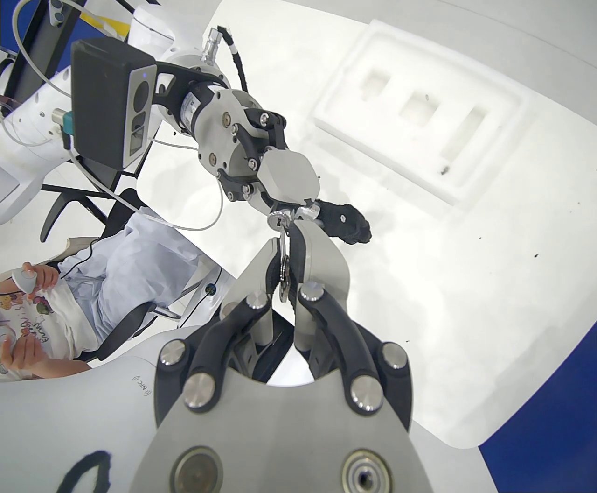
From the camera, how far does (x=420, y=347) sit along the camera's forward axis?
0.41 meters

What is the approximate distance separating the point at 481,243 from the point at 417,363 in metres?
0.25

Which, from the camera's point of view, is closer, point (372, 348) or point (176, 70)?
point (372, 348)

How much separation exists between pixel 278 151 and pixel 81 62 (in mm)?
120

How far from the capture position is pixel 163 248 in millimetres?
606

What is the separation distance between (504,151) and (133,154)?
1.729ft

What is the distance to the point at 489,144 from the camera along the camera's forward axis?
1.093ft

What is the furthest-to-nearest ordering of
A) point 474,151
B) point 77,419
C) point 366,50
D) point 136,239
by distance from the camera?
point 136,239, point 366,50, point 474,151, point 77,419

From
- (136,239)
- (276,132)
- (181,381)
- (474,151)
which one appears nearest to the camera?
(181,381)

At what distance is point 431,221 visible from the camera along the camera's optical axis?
1.301 ft

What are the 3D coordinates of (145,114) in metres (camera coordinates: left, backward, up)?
(0.097, -0.144, 0.084)

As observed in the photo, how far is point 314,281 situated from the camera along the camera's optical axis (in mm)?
91

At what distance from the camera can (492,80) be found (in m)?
0.33

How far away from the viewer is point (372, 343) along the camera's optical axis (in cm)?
7.7

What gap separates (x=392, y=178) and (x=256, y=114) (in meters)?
0.33

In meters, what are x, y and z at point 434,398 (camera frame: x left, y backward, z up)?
(-0.270, -0.396, -0.297)

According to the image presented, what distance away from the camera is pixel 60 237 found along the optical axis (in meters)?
1.74

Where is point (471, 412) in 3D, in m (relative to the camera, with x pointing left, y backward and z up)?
(-0.333, -0.375, -0.317)

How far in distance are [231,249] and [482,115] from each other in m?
0.55

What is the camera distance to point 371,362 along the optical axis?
6.5 centimetres

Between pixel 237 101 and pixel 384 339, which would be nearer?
pixel 237 101

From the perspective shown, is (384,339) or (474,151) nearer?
(474,151)

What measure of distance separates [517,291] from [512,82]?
0.34m
